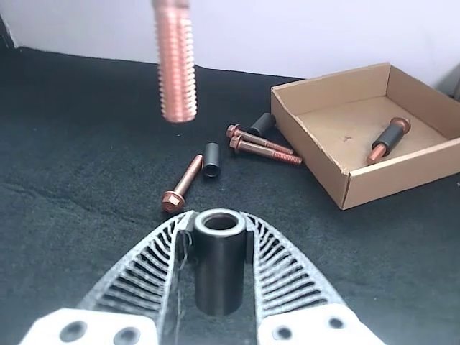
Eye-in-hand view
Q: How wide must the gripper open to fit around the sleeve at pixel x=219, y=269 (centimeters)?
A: ~1.9cm
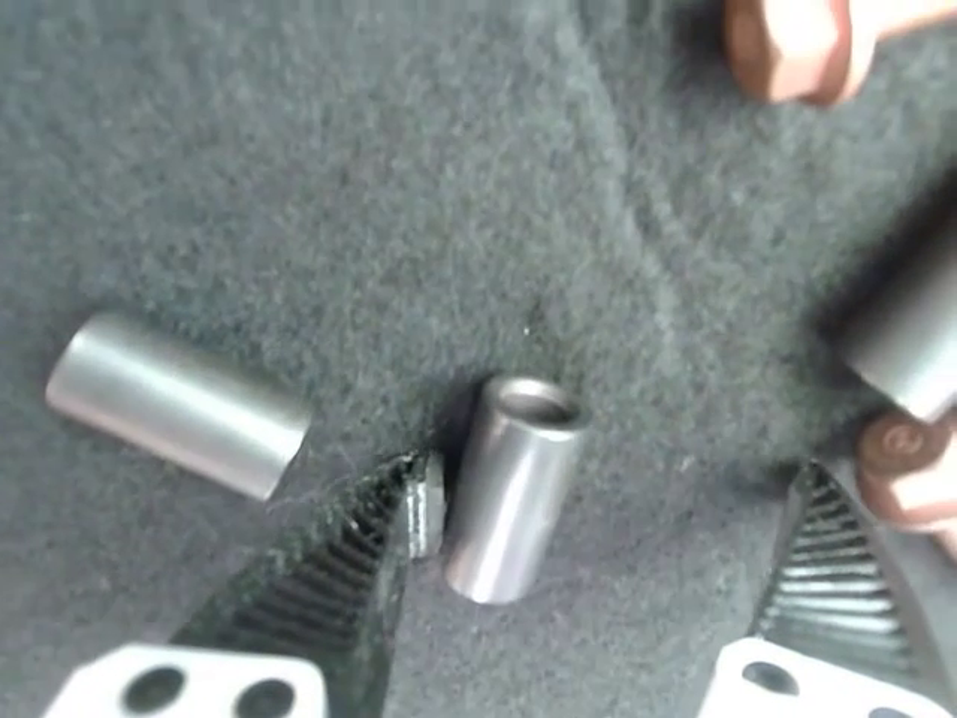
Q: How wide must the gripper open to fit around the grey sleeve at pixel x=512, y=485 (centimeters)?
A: ~1.9cm
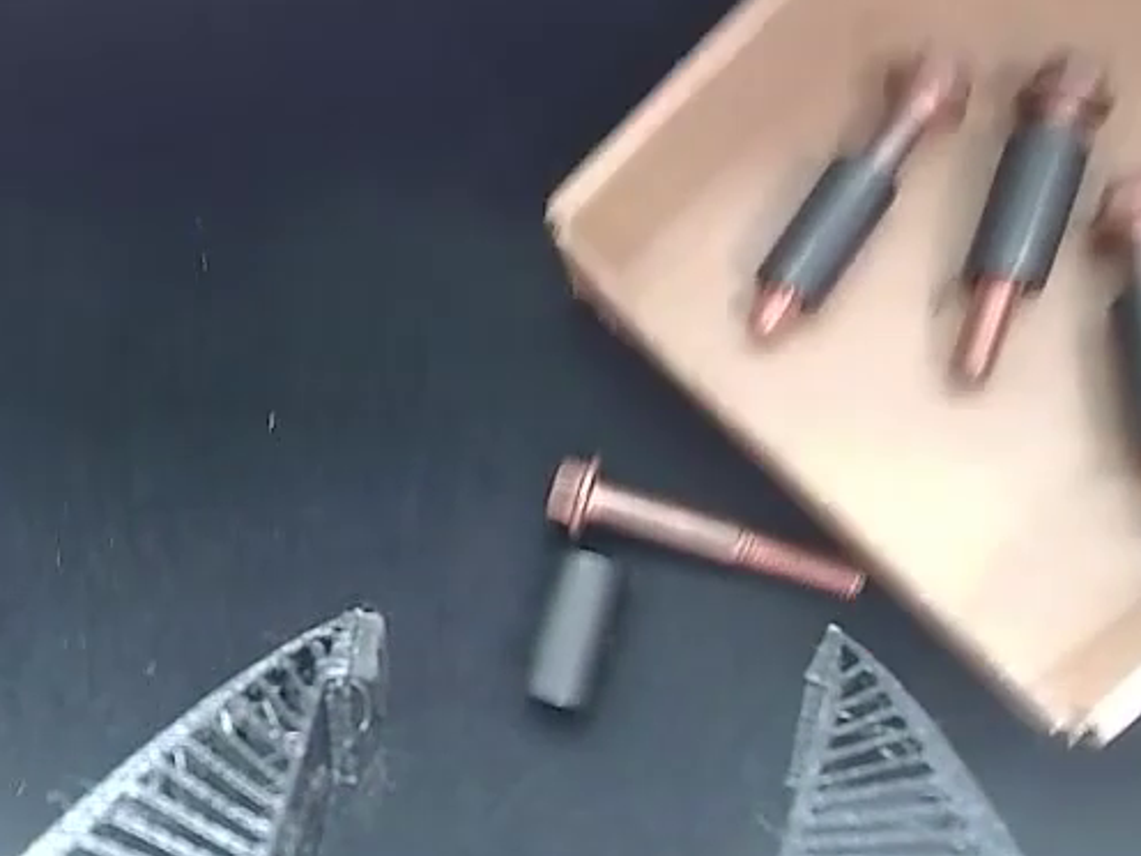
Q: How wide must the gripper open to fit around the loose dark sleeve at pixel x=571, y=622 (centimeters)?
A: ~1.4cm
